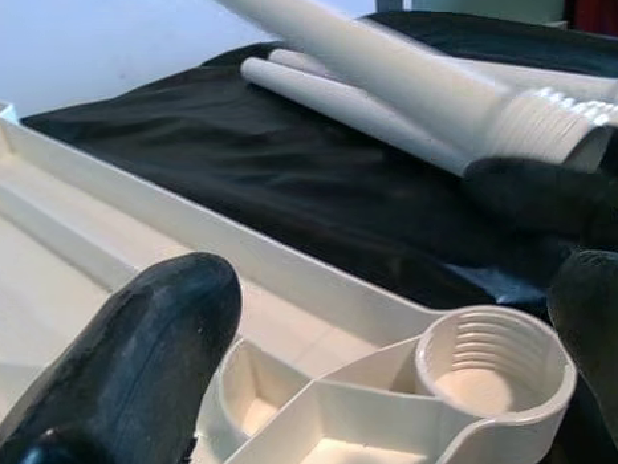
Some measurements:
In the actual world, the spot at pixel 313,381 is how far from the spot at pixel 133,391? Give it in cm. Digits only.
14.0
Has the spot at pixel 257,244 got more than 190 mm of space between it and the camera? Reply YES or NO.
YES.
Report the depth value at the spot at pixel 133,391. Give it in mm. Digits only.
65
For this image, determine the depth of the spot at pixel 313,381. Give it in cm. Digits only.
19.8
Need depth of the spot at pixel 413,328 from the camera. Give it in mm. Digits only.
213
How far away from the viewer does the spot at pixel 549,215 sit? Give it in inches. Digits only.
7.3
